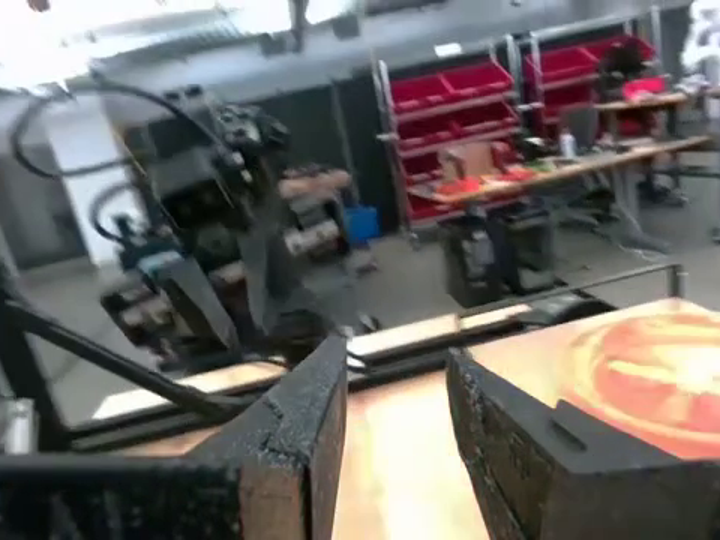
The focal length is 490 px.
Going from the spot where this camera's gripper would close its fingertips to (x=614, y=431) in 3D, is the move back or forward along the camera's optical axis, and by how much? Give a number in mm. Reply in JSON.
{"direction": "back", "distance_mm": 44}

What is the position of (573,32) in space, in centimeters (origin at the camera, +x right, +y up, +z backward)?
(189.6, 211.4, -437.8)

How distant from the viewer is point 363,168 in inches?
180.56

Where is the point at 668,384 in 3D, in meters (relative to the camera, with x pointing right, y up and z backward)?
(0.198, -0.074, -0.317)

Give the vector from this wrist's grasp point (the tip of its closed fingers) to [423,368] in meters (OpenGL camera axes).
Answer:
(0.082, -0.118, -0.576)

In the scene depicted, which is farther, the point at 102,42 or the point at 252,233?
the point at 102,42

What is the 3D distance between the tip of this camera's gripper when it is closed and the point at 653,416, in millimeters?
257

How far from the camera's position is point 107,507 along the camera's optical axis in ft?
0.120

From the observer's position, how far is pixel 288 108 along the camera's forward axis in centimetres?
451.8

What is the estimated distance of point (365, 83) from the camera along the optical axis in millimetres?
4506

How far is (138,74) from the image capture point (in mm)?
4554

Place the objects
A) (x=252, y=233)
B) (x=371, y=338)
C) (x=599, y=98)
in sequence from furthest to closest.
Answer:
(x=599, y=98) > (x=371, y=338) > (x=252, y=233)

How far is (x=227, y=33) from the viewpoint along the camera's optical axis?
452.3 centimetres

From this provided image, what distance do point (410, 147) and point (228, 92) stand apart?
1.845 m

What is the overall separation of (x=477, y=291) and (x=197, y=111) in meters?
2.681

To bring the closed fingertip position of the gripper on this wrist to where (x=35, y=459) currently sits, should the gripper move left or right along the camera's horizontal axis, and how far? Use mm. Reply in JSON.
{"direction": "left", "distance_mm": 31}

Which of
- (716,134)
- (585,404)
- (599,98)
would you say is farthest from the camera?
(599,98)

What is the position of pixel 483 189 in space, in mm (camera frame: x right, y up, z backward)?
(727, 474, -2903)

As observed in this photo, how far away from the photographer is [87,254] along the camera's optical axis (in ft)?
14.674

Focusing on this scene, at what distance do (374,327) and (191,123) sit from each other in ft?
8.338

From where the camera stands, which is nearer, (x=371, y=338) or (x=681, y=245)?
(x=371, y=338)

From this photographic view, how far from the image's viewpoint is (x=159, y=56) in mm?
4535

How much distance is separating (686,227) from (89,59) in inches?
201.11

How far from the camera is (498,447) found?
7.6 centimetres

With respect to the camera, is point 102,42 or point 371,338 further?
point 102,42

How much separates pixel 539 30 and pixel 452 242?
9.162 ft

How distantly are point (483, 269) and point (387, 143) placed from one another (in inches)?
76.17
